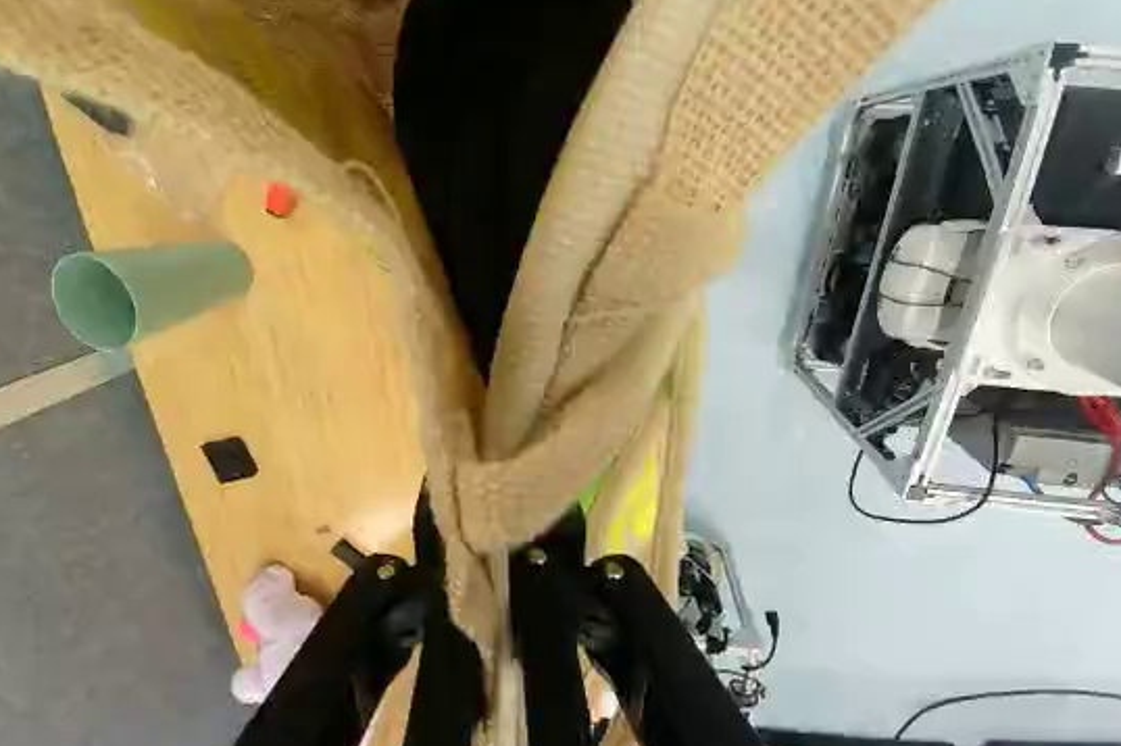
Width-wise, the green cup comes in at 8.2 cm.
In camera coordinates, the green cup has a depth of 44.9 cm.
